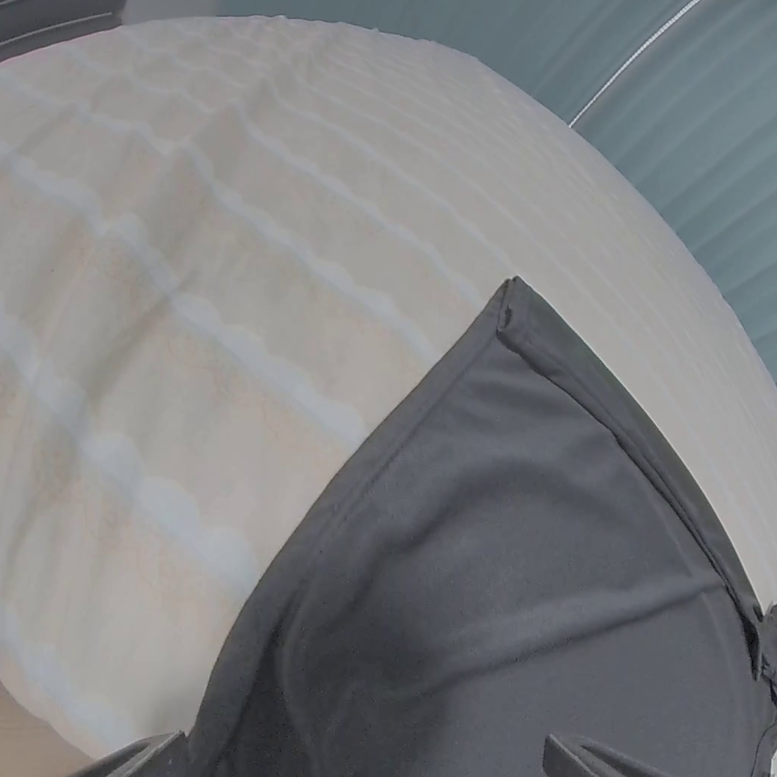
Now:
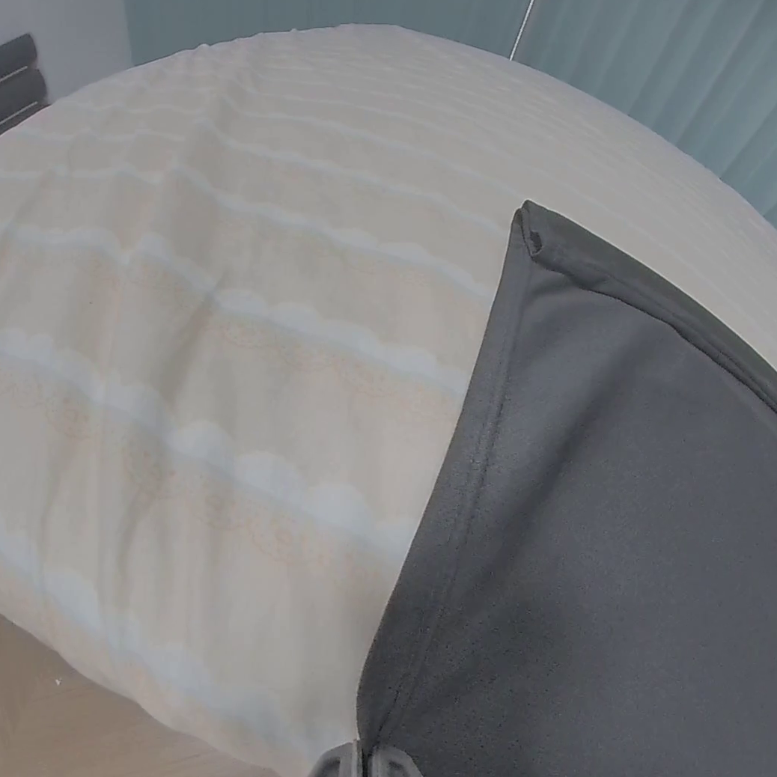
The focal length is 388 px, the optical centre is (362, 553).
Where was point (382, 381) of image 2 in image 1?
[304, 433]
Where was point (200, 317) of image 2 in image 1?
[149, 319]
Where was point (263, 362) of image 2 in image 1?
[195, 385]
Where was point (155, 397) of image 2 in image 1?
[81, 394]
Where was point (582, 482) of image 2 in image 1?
[470, 575]
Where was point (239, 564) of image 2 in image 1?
[119, 585]
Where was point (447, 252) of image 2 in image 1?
[416, 312]
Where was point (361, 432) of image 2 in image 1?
[267, 481]
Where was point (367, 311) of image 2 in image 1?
[314, 355]
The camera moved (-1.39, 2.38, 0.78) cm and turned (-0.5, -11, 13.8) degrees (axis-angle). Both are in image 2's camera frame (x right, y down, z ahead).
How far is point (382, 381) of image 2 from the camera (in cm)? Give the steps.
Match in image 1: (304, 433)
Lens distortion: too large to triangulate
Depth by eye ≈ 15.6 cm
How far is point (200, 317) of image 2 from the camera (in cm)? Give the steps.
Match in image 1: (149, 319)
Lens distortion: too large to triangulate
Depth by eye ≈ 15.0 cm
